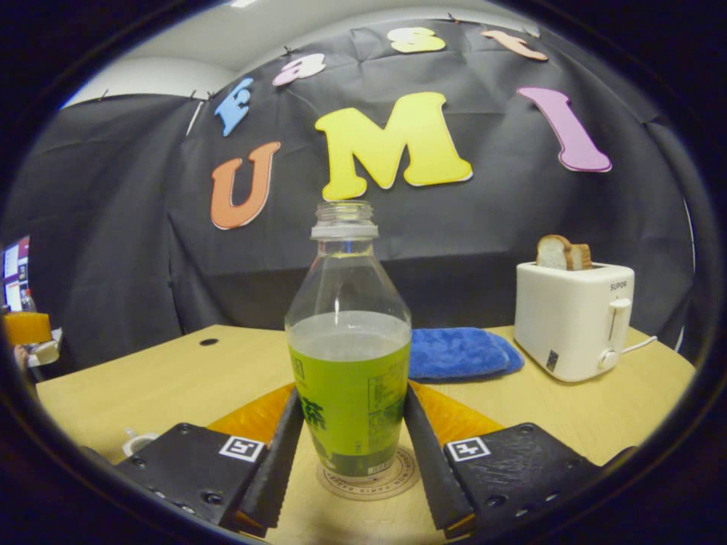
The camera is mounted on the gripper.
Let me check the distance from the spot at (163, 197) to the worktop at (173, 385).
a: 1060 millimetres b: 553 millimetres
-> a
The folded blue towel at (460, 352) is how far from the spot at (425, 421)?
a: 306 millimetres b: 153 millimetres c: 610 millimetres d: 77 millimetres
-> a
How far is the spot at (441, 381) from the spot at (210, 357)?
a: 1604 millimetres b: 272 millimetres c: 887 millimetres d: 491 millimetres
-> d
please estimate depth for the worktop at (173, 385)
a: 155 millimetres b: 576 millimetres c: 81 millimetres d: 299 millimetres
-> d
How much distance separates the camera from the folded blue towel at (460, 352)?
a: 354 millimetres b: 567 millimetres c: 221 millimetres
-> a
